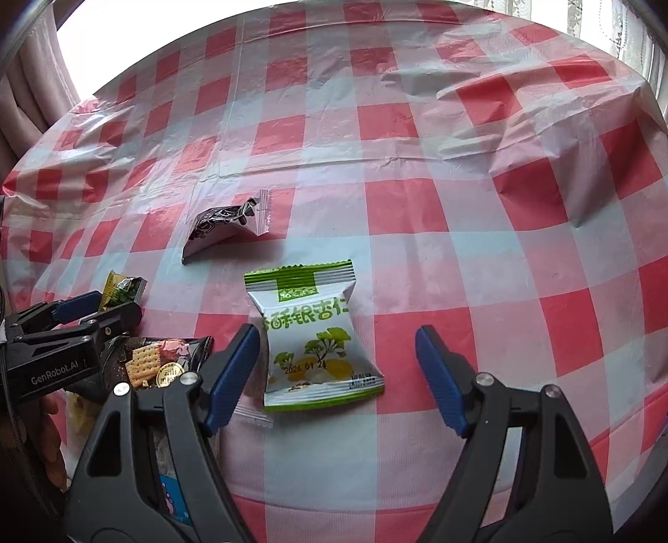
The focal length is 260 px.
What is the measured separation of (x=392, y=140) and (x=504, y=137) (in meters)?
0.11

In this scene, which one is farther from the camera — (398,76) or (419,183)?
(398,76)

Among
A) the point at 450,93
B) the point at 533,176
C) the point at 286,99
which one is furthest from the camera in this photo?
the point at 286,99

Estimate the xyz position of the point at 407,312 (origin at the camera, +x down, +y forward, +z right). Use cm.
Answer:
(2.9, 13.7, 3.8)

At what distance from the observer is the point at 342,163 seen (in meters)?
0.21

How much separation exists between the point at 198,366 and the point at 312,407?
0.07 metres

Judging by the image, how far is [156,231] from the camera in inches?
7.77

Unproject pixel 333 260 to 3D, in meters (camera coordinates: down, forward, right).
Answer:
(0.000, 0.160, -0.003)

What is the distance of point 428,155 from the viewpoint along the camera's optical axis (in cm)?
20.5

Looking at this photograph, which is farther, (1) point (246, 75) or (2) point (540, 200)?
(1) point (246, 75)

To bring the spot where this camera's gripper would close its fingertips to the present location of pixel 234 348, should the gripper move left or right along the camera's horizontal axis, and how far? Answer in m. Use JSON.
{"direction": "left", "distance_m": 0.041}

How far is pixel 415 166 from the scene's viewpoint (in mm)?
199

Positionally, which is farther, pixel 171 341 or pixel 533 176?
pixel 533 176

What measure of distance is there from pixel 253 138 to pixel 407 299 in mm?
228

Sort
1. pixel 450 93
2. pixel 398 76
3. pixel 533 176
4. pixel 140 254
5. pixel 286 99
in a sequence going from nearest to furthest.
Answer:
pixel 533 176 → pixel 140 254 → pixel 450 93 → pixel 398 76 → pixel 286 99

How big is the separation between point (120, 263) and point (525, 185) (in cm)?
37.0

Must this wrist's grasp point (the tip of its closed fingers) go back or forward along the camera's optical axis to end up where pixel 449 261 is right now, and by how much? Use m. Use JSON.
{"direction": "forward", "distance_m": 0.021}

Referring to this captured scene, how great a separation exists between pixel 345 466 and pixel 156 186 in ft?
1.06

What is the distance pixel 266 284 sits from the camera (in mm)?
129

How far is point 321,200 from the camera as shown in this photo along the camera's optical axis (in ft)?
0.62

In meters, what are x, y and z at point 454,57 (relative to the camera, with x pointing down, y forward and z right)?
(-0.240, 0.211, 0.138)

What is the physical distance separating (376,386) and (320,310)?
46 mm

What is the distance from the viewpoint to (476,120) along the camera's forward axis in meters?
0.19

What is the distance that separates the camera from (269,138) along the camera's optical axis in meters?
0.24

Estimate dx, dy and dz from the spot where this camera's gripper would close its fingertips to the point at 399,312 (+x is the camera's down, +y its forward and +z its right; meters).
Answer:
(-0.007, 0.008, 0.032)

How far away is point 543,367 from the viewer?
10.4cm

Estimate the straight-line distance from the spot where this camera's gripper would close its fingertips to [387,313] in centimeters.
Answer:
2.8
